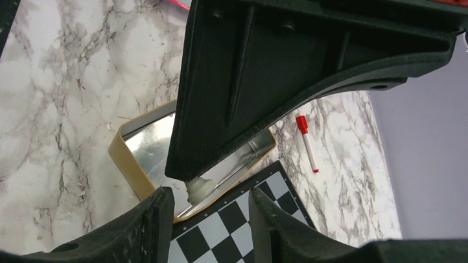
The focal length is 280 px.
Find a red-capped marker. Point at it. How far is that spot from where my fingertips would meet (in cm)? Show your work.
Where the fingertips would meet: pixel (210, 193), depth: about 14.9 cm
Red-capped marker: pixel (301, 119), depth: about 50.1 cm
Forward = object depth - fingertip depth = 50.1 - 14.9 = 35.2 cm
Right of the fingertips: about 15.1 cm
Down from the fingertips: about -8.6 cm
Total distance = sqrt(forward^2 + right^2 + down^2) = sqrt(35.2^2 + 15.1^2 + (-8.6)^2) = 39.3 cm
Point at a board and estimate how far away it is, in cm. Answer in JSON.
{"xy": [211, 256], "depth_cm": 32.1}
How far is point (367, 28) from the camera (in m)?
0.10
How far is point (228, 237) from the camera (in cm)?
34.0
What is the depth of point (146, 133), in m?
0.34
